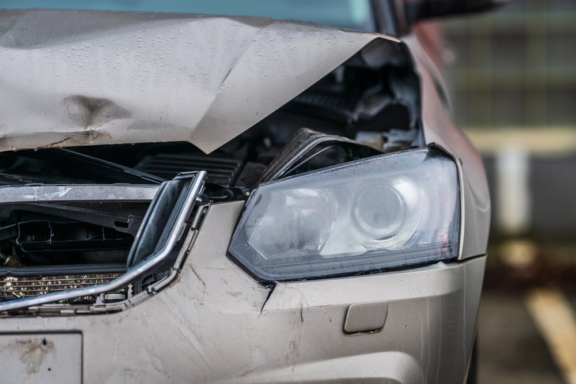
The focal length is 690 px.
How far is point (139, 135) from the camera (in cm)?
114.0
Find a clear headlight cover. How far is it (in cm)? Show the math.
Position in the image: (352, 218)
Opposite edges: (230, 244), (458, 196)
Apparent size = √((458 − 230)² + (244 − 196)²) = 233 px
Real size ≈ 37.0 cm
Depth = focal length × real size / apparent size = 690 × 37.0 / 233 = 109.6 cm
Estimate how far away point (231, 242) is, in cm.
105.9
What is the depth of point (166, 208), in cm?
106.7
